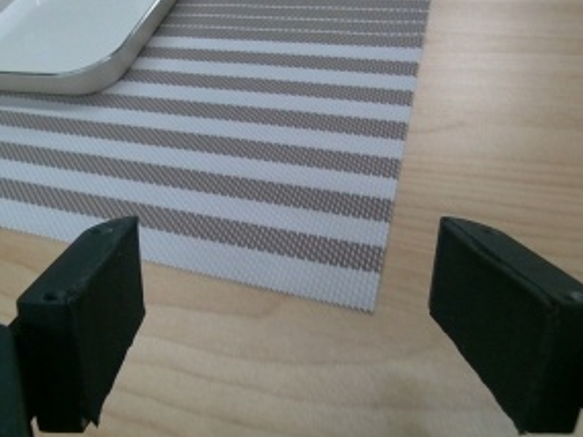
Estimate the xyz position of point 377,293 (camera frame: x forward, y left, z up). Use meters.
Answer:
(0.155, -0.029, -0.026)

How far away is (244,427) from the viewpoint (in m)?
0.13

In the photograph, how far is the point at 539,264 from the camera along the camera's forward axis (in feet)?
0.26

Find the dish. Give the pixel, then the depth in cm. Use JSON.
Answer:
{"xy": [48, 25], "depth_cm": 28.7}

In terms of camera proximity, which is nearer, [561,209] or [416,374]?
[416,374]

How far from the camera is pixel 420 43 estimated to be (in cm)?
23.8

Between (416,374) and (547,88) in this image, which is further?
(547,88)

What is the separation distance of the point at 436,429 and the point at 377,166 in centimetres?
10.2

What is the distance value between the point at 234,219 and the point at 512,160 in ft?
0.38

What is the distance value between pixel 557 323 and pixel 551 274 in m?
0.01

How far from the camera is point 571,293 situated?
0.07 metres

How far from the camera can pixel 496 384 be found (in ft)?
0.27

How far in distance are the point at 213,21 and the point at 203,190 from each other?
0.14 metres

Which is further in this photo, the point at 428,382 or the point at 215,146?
the point at 215,146

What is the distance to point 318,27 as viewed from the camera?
25.6cm

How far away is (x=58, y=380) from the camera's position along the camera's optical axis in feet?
0.22

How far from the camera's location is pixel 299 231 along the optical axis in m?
0.17

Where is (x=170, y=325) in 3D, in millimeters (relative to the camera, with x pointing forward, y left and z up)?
(153, 43, -38)
